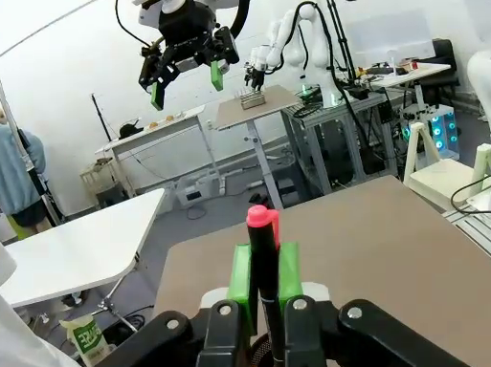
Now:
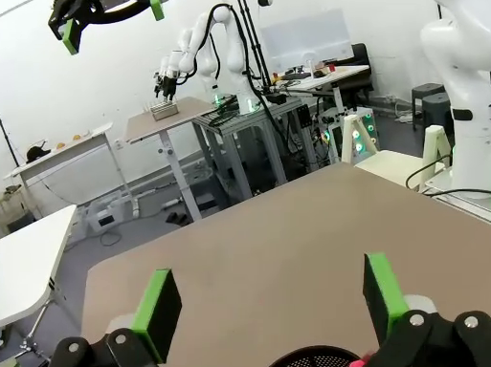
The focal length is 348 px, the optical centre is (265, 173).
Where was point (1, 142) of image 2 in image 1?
[94, 118]
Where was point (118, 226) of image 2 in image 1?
[204, 202]
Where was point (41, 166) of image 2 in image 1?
[134, 143]
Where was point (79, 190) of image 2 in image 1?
[170, 166]
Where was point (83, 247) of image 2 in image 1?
[170, 219]
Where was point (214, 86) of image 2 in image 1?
[302, 76]
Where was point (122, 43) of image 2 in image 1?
hidden
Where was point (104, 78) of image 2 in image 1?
hidden
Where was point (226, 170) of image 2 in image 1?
[308, 157]
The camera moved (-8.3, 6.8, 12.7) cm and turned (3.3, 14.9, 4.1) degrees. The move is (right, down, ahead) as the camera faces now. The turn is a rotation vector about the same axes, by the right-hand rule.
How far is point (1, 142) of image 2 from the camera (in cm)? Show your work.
Match in image 1: (94, 118)
Lens distortion: too large to triangulate
Depth by eye: about 305.9 cm
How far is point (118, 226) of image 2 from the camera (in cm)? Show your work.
Match in image 1: (204, 202)
Lens distortion: too large to triangulate
Depth by eye: about 327.1 cm
